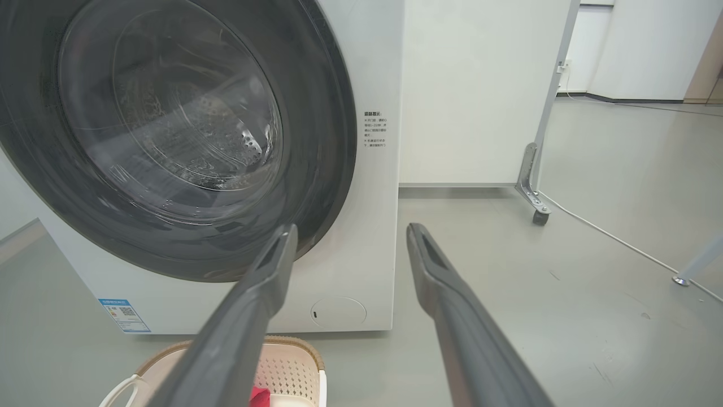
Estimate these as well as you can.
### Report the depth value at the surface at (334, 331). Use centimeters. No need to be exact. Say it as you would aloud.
Sixty-five centimetres.

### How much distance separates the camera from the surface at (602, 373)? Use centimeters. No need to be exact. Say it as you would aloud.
Fifty-two centimetres.

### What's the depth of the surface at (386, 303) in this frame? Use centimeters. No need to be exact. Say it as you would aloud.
Fifty-seven centimetres.

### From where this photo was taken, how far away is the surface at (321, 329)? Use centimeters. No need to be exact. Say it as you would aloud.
Sixty centimetres.

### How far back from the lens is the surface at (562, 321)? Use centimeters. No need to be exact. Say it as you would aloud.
Sixty-three centimetres.

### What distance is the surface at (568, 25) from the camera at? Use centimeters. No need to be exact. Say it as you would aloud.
Eighty-one centimetres.

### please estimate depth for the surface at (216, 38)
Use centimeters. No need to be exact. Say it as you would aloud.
Thirty-four centimetres.

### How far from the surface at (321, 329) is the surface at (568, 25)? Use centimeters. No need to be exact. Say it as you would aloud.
One hundred twelve centimetres.

